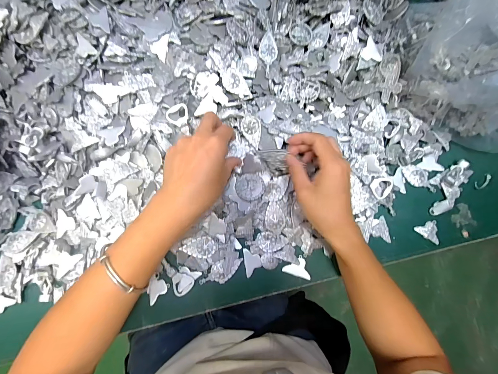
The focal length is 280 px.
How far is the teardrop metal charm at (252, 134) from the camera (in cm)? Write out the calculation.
Edge pixels: (253, 115), (253, 147)
Actual span ≈ 4.1 cm
Apparent span = 147 - 115 = 32 px
Depth = focal length × actual span / apparent span = 280 × 4.1 / 32 = 35.9 cm
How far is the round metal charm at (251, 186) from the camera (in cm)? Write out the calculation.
Edge pixels: (234, 186), (265, 186)
Actual span ≈ 4.0 cm
Apparent span = 265 - 234 = 31 px
Depth = focal length × actual span / apparent span = 280 × 4.0 / 31 = 36.1 cm
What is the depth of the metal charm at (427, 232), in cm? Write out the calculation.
Edge pixels: (413, 229), (437, 229)
Actual span ≈ 3.3 cm
Apparent span = 437 - 413 = 24 px
Depth = focal length × actual span / apparent span = 280 × 3.3 / 24 = 38.5 cm
